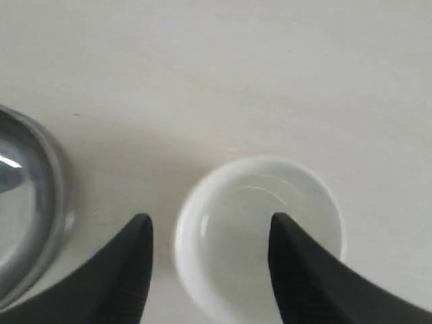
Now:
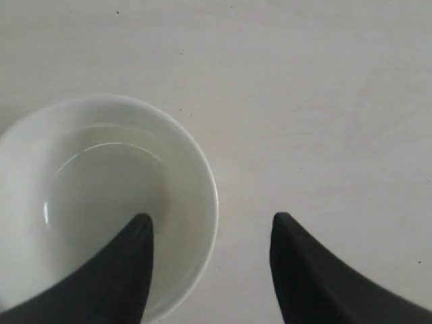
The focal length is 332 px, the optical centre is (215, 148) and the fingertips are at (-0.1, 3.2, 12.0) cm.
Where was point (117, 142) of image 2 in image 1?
[255, 185]
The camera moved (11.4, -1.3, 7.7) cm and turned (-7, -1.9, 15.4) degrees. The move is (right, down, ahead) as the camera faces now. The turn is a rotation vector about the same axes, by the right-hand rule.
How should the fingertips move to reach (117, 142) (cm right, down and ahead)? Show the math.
Match in image 1: (255, 185)
Lens distortion: small
Corrected for the turn = (255, 185) rotated by (7, 1.9, -15.4) degrees = (269, 131)
Disparity in x = 269 - 117 = 152 px
Pixels from centre = 269 - 215 = 54 px
Depth = (focal length × move right - pixels from centre × move ahead) / disparity = (332 × 11.4 - 54 × 7.7) / 152 = (3784.8 - 415.8) / 152 = 3369 / 152 = 22.2 cm
Right of the camera = (x - centre x) × depth / focal length = (117 - 215) × 22.2 / 332 = -6.6 cm
Down from the camera = (y - centre y) × depth / focal length = (142 - 148) × 22.2 / 332 = -0.4 cm
Offset = (right, down, depth) - fingertips = (-6.6, -0.4, 22.2) - (-0.1, 3.2, 12.0) = (-6.5, -3.6, 10.2) cm
If I closed now, would that point be between the fingertips? no
